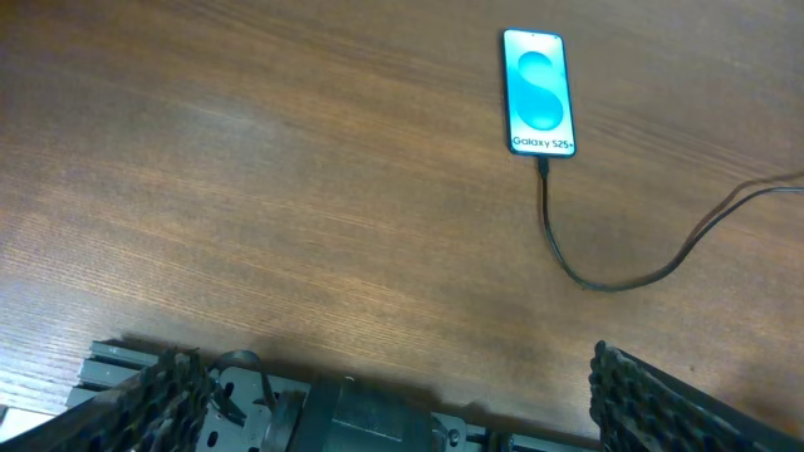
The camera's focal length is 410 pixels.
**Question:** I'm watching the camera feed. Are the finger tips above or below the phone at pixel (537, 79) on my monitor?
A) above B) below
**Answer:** B) below

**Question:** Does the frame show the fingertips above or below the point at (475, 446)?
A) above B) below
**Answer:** A) above

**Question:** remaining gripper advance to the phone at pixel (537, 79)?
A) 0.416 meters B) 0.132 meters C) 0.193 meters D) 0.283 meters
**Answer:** A) 0.416 meters

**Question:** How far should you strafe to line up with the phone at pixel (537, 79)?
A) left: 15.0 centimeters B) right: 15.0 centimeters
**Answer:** B) right: 15.0 centimeters

